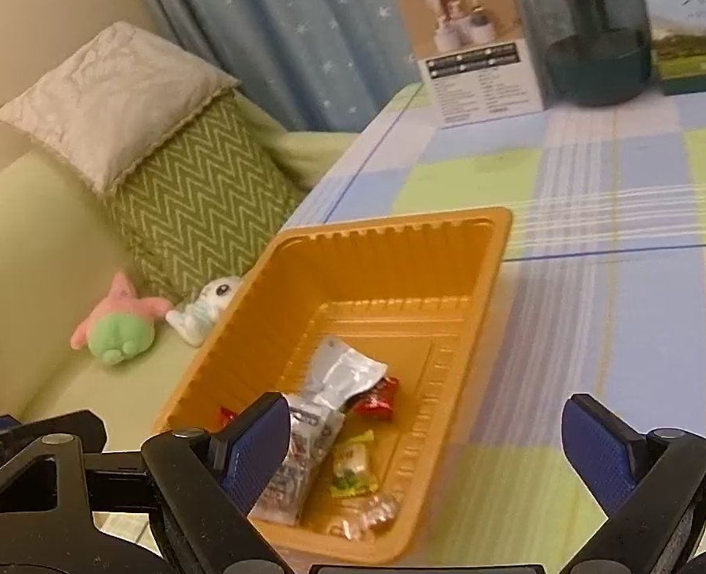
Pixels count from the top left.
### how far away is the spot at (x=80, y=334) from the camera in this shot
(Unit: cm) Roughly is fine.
124 cm

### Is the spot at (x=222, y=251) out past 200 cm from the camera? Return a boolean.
false

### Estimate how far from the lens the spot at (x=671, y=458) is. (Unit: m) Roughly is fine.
0.08 m

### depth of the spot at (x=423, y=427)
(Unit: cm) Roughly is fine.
38 cm

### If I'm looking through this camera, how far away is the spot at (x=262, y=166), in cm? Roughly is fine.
135 cm

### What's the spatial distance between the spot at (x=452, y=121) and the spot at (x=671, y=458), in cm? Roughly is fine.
66 cm

